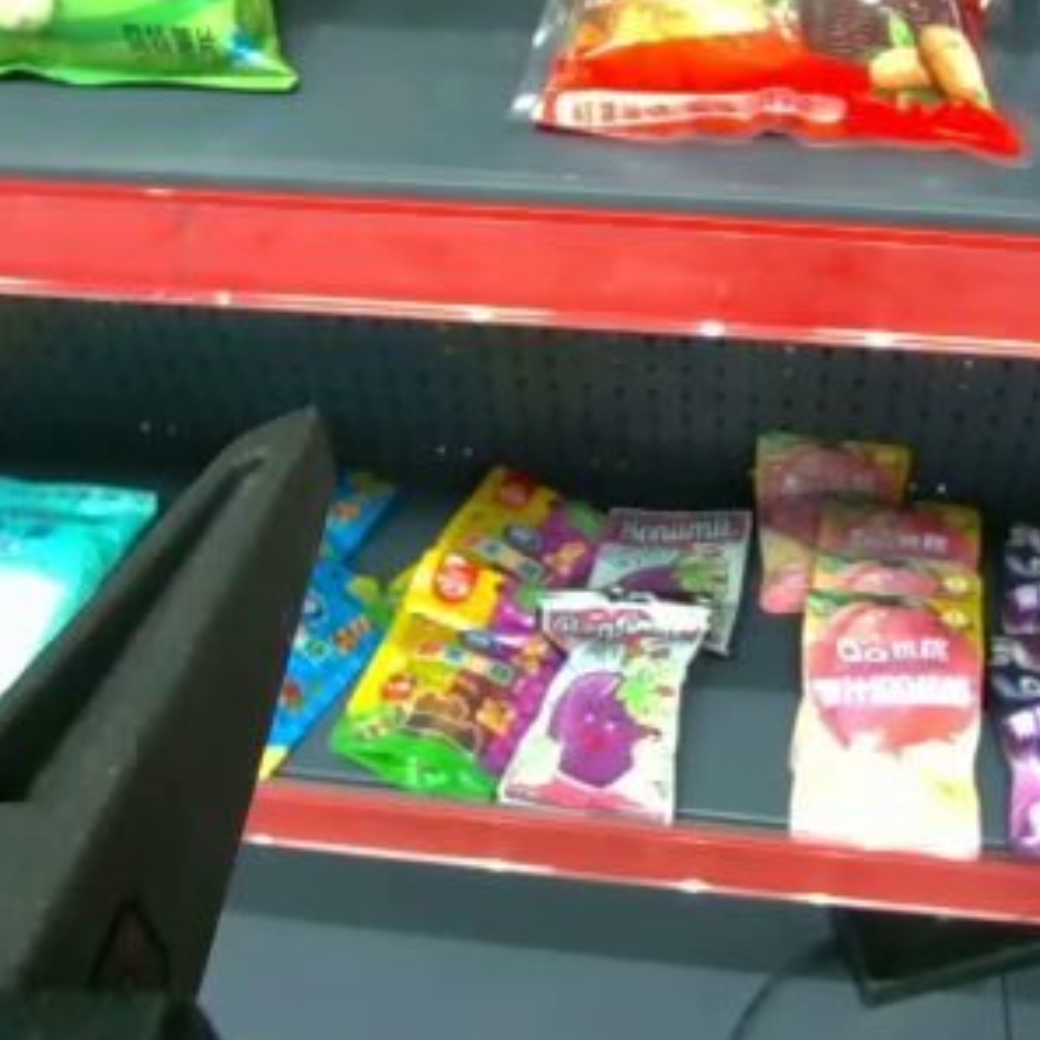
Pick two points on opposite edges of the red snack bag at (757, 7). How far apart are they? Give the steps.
Physical size: about 15.8 cm
Opposite edges: (551, 7), (978, 7)
Size in the image = 978 - 551 = 427 px
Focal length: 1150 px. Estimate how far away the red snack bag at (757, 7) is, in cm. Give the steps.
Distance = focal length * physical size / size in the image = 1150 * 15.8 / 427 = 42.6 cm
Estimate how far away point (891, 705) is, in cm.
70.6
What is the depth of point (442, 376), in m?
0.85
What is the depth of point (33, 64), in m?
0.45
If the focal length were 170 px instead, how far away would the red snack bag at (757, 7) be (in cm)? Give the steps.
Distance = focal length * physical size / size in the image = 170 * 15.8 / 427 = 6.3 cm
